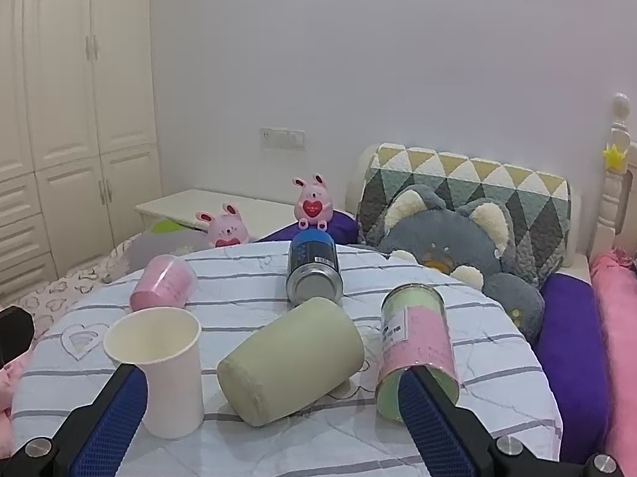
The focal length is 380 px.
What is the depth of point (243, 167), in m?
1.76
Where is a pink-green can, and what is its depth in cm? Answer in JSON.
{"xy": [412, 312], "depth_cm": 31.2}
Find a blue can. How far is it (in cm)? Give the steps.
Position in the image: (313, 264)
Endpoints: (287, 267), (337, 264)
Span in the image = sqrt((337 - 287)^2 + (267 - 264)^2) = 50 px
Actual span: about 5.7 cm
Depth = focal length * actual span / span in the image = 380 * 5.7 / 50 = 43.3 cm
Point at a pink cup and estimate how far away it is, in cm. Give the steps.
Position in the image: (166, 284)
Endpoints: (141, 276), (187, 300)
Span in the image = sqrt((187 - 141)^2 + (300 - 276)^2) = 52 px
Actual span: about 5.9 cm
Depth = focal length * actual span / span in the image = 380 * 5.9 / 52 = 43.1 cm
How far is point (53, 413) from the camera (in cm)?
28.1
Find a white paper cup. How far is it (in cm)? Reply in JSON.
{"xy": [156, 339], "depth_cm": 28.8}
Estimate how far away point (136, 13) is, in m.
1.72
